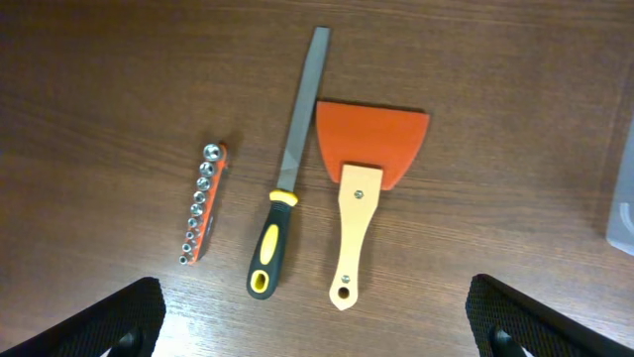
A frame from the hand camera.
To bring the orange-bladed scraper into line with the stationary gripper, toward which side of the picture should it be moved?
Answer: left
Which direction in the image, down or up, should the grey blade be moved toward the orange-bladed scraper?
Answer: down
